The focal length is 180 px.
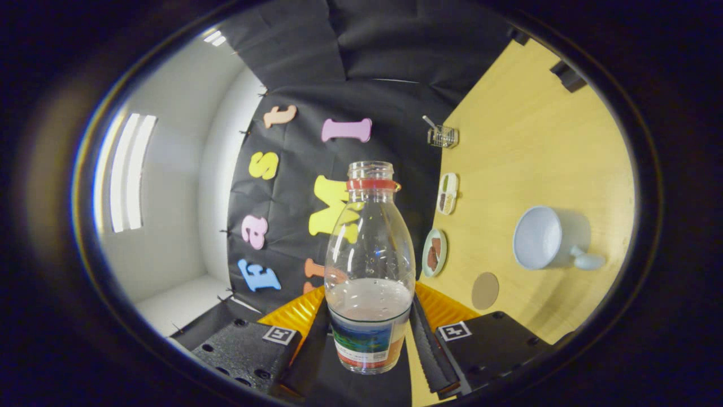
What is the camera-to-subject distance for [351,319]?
90 millimetres

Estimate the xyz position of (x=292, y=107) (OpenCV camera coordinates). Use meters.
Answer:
(-0.419, -0.665, 0.824)

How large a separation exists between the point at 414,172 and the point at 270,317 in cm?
80.3

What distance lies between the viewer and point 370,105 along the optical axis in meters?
0.770

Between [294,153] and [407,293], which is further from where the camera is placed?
[294,153]

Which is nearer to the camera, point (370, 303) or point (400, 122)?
point (370, 303)

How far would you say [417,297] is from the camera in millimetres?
108

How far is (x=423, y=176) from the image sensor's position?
78.5 centimetres

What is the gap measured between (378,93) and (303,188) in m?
0.681

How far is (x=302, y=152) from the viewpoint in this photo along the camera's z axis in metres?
0.863

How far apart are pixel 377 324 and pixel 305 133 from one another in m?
0.984

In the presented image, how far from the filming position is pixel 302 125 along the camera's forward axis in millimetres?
842

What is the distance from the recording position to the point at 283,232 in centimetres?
93.2

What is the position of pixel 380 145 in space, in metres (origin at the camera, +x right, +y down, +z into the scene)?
(0.064, -0.340, 0.792)

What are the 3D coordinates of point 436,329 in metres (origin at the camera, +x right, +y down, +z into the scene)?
(0.034, 0.067, 0.067)

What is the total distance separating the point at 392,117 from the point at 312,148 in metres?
0.431

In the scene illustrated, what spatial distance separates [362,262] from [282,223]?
3.111 ft

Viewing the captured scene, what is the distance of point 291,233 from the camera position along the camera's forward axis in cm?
92.9

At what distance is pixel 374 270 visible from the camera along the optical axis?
97 millimetres

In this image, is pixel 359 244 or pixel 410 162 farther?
pixel 410 162
